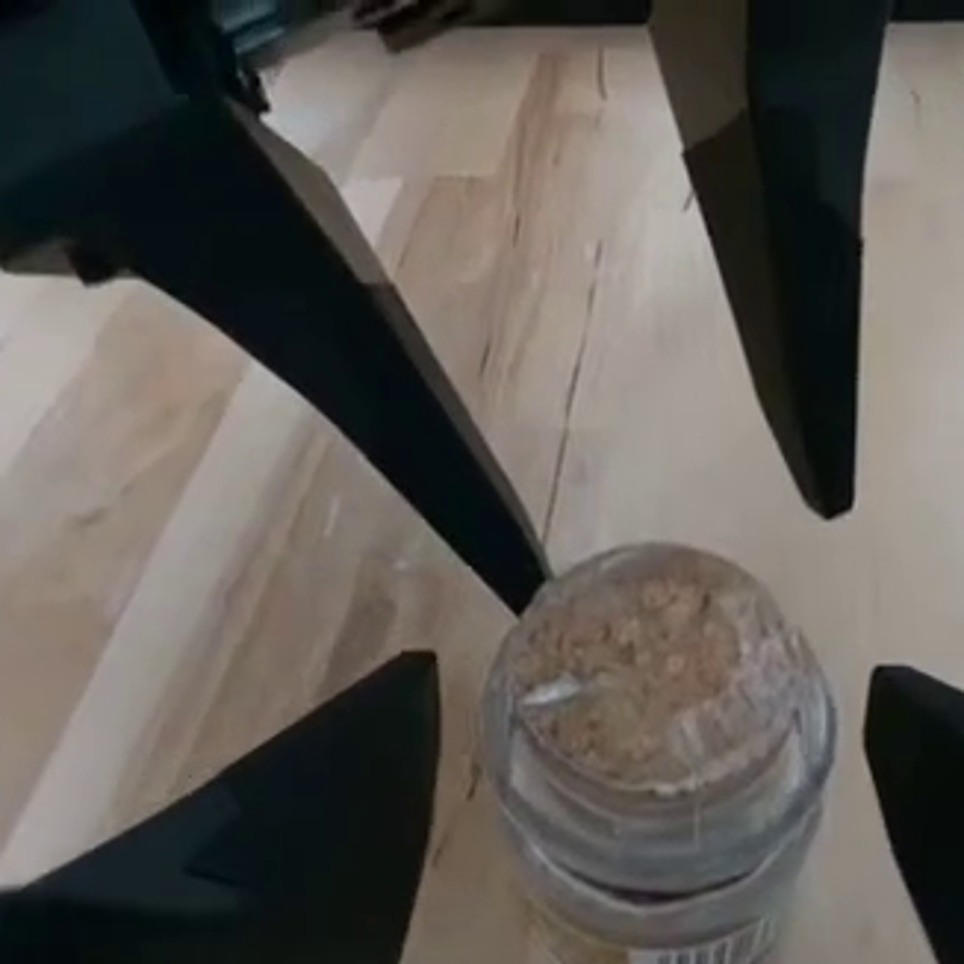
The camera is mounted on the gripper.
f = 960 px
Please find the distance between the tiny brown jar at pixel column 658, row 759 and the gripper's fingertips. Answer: Approx. 0.012 m
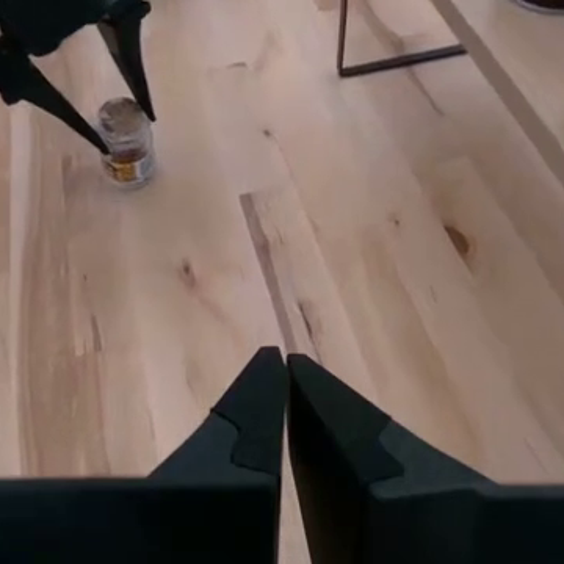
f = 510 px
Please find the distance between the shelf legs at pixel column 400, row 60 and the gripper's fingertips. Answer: Approx. 0.425 m
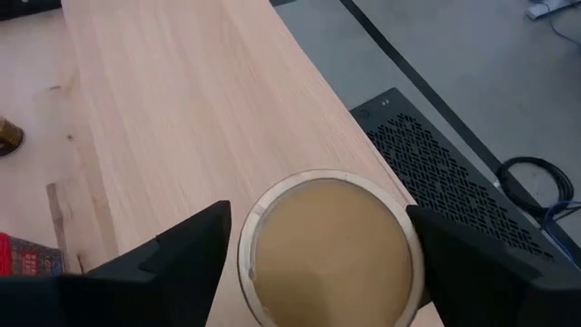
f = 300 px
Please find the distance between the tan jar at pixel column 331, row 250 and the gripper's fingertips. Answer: Approx. 0.020 m
